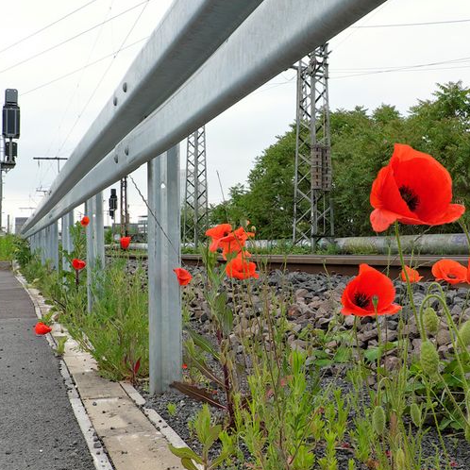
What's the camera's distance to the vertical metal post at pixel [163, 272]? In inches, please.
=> It's about 91 inches away.
